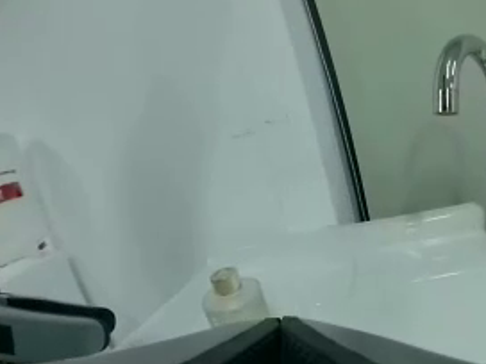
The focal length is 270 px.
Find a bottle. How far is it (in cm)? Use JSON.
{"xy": [236, 298], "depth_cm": 26.6}
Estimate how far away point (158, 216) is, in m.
0.610
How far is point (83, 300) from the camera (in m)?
0.880
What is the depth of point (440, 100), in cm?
21.9
